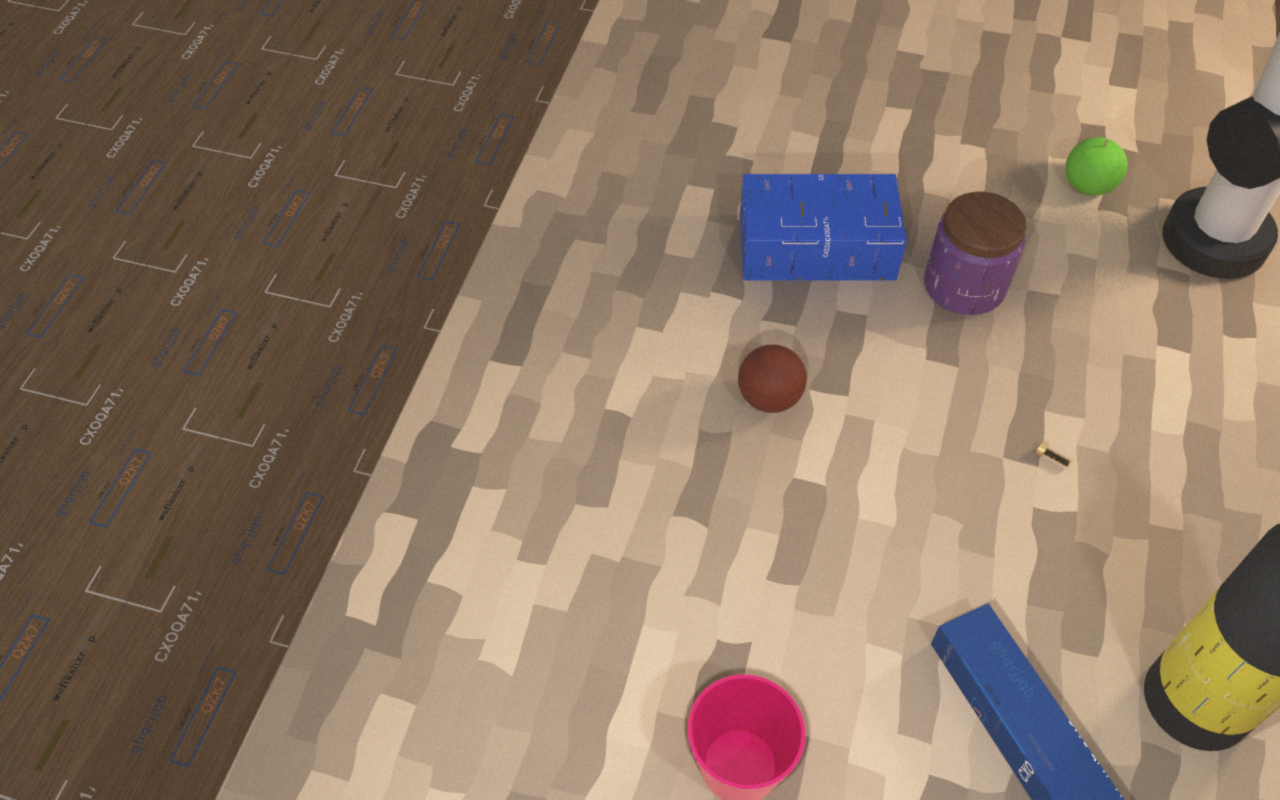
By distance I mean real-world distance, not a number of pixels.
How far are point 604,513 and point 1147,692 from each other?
493 mm

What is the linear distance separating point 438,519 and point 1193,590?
0.685m

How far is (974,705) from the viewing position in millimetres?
1003

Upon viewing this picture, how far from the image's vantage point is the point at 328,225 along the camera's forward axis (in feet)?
7.351

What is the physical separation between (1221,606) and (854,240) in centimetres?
51.5

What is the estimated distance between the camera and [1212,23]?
60.00 inches

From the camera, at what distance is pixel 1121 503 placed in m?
1.123

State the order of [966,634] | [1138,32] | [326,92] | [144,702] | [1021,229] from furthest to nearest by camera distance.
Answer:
[326,92]
[144,702]
[1138,32]
[1021,229]
[966,634]

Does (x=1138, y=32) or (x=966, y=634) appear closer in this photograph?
(x=966, y=634)

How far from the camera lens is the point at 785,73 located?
1.475m

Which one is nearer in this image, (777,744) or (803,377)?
(777,744)

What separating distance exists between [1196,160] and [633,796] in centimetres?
97.1

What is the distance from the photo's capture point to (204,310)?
2.125 meters

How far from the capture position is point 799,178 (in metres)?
1.282

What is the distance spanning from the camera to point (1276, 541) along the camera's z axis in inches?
32.42

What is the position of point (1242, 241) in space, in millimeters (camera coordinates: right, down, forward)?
(634, -167, 1264)

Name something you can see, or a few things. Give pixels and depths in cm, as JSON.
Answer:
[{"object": "bolt", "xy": [1050, 453], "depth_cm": 114.5}, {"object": "ball", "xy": [772, 378], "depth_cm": 113.4}]

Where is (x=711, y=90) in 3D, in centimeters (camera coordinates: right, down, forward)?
(8.7, -37.5, 145.8)
